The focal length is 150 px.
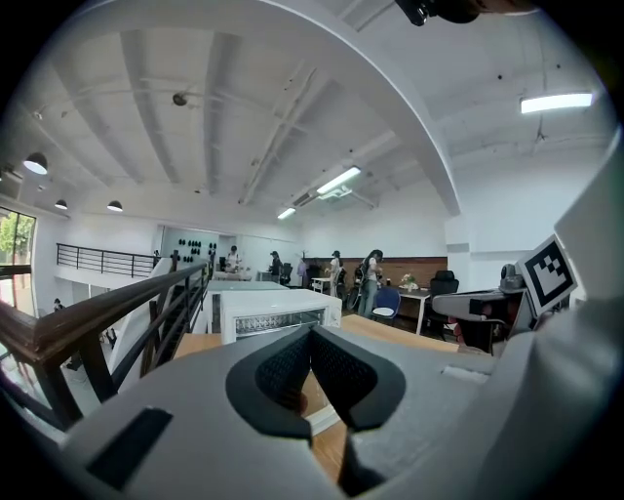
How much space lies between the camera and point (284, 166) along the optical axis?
10.924 feet

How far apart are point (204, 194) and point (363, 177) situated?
540.3cm

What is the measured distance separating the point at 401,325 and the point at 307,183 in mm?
4173

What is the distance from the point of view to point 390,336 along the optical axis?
748 millimetres

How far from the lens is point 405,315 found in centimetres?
279.9

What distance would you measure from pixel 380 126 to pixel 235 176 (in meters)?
3.924

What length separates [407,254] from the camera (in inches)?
114.89

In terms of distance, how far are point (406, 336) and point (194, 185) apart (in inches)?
252.98

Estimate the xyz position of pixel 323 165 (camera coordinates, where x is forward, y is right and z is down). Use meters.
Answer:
(3.146, 0.299, -1.999)

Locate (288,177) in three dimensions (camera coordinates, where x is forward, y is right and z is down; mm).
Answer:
(3768, -605, -2032)

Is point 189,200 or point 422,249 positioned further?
point 189,200

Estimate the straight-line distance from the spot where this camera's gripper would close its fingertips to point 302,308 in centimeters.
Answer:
38.5

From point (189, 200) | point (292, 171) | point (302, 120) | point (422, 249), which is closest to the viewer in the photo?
point (302, 120)

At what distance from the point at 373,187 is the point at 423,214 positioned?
1.382 meters

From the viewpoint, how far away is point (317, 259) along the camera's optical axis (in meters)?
5.425

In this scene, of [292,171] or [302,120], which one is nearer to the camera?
[302,120]

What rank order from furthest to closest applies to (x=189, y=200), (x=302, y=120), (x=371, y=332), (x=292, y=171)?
(x=189, y=200)
(x=292, y=171)
(x=302, y=120)
(x=371, y=332)

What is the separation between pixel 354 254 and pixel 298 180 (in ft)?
8.537

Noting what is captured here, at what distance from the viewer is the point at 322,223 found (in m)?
5.428

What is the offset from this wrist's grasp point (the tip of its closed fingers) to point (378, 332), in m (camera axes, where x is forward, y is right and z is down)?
(0.706, 0.422, 0.455)

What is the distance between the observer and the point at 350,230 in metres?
4.309

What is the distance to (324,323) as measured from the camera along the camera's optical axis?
52.5cm

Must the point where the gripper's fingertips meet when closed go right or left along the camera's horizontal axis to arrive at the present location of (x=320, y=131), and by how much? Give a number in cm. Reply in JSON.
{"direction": "right", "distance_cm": 17.2}

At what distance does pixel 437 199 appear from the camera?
7.837 ft

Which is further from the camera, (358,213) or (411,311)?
(358,213)

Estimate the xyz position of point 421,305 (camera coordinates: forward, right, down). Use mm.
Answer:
(2002, 1810, 870)

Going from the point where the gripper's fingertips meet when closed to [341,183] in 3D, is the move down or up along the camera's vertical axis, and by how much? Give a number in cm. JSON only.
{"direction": "up", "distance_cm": 149.3}
